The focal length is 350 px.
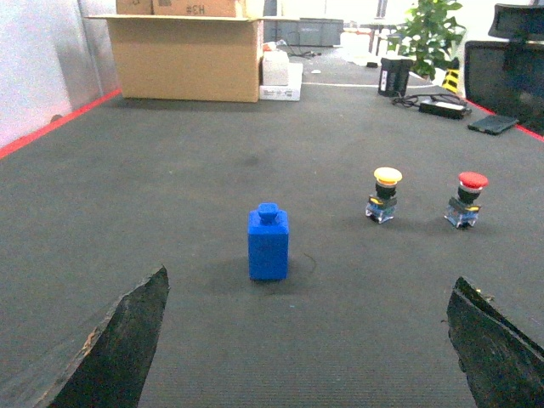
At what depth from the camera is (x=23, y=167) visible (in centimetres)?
68.4

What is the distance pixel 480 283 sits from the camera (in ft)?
1.39

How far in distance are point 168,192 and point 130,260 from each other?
0.623 ft

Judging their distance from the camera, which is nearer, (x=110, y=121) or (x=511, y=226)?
(x=511, y=226)

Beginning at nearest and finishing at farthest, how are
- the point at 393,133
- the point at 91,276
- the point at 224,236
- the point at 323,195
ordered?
the point at 91,276 < the point at 224,236 < the point at 323,195 < the point at 393,133

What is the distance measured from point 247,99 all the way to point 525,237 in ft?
2.89

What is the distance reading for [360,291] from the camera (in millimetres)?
407

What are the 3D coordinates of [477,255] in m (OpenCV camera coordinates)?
(0.271, 0.059, 0.470)

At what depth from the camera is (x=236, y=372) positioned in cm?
31.6

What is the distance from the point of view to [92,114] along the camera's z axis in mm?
993

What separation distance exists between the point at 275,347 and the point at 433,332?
0.549 feet

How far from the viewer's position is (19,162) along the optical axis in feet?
2.31

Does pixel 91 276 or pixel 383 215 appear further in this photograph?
pixel 383 215

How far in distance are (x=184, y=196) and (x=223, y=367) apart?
34.6cm

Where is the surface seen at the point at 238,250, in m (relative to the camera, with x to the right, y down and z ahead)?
(-0.056, 0.052, 0.469)

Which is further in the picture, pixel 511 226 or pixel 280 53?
pixel 280 53

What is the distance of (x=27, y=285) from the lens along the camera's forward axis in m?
0.40

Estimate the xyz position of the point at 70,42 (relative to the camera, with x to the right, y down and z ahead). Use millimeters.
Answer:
(-617, -503, 1006)

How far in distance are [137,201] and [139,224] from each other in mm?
79

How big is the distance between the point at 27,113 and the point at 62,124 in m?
0.08

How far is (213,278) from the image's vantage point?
0.42 m

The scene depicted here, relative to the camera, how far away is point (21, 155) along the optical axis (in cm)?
73.4

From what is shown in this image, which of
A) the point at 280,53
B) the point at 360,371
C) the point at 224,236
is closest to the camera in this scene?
the point at 360,371
